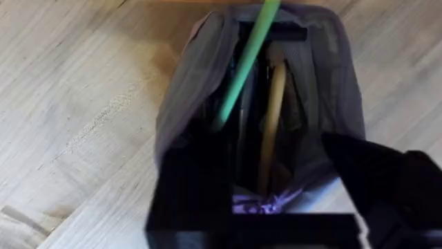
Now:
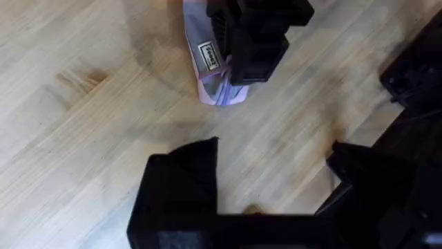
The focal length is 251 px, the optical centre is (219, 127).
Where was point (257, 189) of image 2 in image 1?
out of view
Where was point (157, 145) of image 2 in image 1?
out of view
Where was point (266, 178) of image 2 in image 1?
out of view
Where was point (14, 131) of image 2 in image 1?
out of view
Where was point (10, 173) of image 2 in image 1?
out of view
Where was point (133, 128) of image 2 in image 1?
out of view
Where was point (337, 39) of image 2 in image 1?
[414, 124]
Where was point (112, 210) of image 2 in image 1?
out of view
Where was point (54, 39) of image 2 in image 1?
out of view
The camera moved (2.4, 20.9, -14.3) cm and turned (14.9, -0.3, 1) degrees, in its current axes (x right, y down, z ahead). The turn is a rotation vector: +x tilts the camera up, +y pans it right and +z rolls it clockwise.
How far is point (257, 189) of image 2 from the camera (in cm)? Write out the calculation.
Same point in image 1: out of view, so can't triangulate
Depth ≈ 38.2 cm
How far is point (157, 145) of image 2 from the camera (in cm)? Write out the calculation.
Same point in image 1: out of view, so can't triangulate
Depth ≈ 35.9 cm
